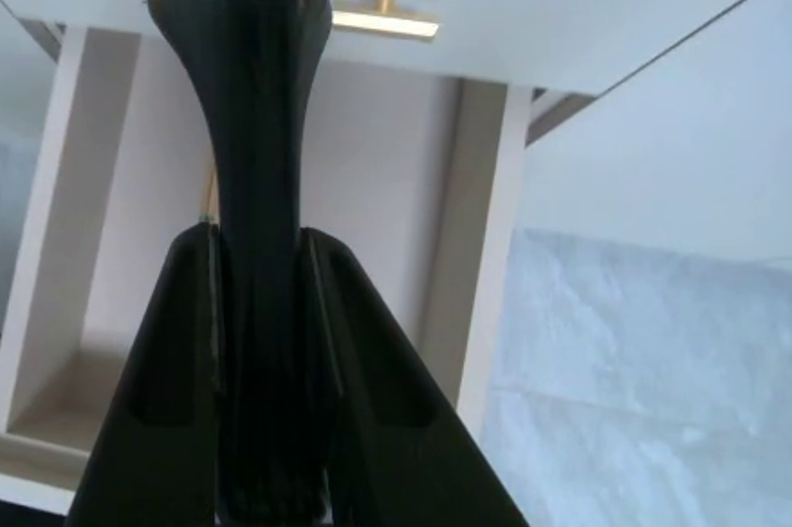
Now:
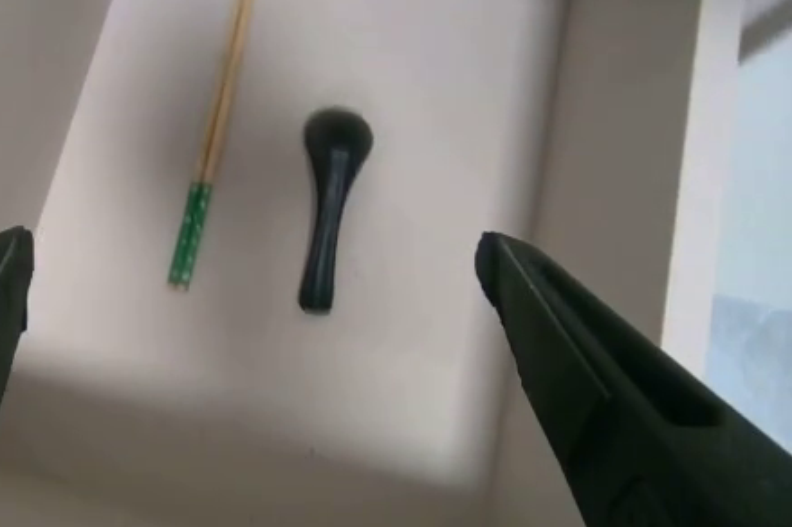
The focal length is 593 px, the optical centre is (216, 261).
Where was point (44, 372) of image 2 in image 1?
[115, 351]
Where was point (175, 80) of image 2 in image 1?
[184, 140]
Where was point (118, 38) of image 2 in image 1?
[140, 113]
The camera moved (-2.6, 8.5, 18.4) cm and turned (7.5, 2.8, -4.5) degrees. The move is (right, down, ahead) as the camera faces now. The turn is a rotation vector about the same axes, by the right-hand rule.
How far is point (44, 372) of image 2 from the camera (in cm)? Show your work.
Match in image 1: (115, 351)
Lens distortion: small
Corrected for the turn = (115, 351) rotated by (-7.5, -2.8, 4.5) degrees = (71, 424)
Shift in y = 424 - 372 = 52 px
Pixels from centre = 424 - 261 = 163 px
Depth = (focal length * move down - pixels from centre * move ahead) / shift = (593 * 8.5 - 163 * 18.4) / 52 = (5040.5 - 2999.2) / 52 = 2041.3 / 52 = 39.3 cm
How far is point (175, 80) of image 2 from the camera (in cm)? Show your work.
Match in image 1: (184, 140)
Lens distortion: small
Corrected for the turn = (184, 140) rotated by (-7.5, -2.8, 4.5) degrees = (162, 216)
Shift in y = 216 - 80 = 136 px
Pixels from centre = 216 - 261 = -45 px
Depth = (focal length * move down - pixels from centre * move ahead) / shift = (593 * 8.5 - (-45) * 18.4) / 136 = (5040.5 - (-828)) / 136 = 5868.5 / 136 = 43.2 cm
